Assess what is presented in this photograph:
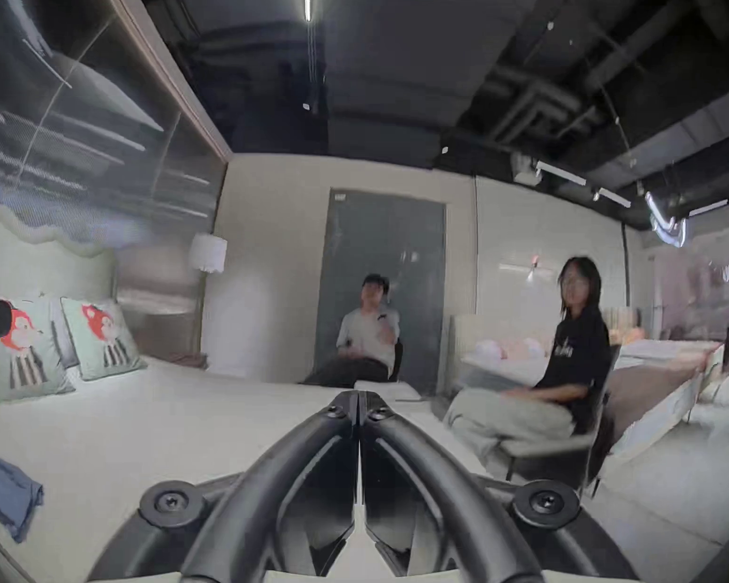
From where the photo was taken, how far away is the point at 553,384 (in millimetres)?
967

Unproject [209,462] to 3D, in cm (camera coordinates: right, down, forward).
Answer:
(-39.3, 44.2, 52.2)

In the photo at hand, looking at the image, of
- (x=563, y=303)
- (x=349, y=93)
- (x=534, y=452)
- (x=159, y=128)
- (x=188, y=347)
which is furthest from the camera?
(x=188, y=347)

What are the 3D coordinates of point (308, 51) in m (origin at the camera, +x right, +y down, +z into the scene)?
(-0.419, -1.777, 1.426)

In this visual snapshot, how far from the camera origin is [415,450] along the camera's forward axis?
0.233ft

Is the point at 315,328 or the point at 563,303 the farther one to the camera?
the point at 315,328

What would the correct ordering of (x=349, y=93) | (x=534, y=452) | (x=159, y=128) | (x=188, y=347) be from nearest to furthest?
(x=534, y=452) → (x=159, y=128) → (x=349, y=93) → (x=188, y=347)

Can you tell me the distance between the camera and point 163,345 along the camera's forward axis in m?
1.983

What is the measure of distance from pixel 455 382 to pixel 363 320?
4.867ft

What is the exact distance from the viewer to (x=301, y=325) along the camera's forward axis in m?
2.899

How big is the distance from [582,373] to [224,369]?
3221 millimetres

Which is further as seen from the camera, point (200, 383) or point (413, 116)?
point (413, 116)

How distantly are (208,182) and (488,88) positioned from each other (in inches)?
136.12

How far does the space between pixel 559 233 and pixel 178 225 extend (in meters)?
4.919

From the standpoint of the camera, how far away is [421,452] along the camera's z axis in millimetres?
70

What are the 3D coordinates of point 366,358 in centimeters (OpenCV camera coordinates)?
(1.6, 45.1, 176.1)

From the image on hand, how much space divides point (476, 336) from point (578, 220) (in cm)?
286.4

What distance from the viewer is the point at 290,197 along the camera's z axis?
2992 millimetres

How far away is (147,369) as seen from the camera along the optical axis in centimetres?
105.0

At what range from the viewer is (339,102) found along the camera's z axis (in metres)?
2.098

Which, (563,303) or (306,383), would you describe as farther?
(306,383)

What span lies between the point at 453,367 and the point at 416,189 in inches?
86.16

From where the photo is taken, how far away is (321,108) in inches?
86.51
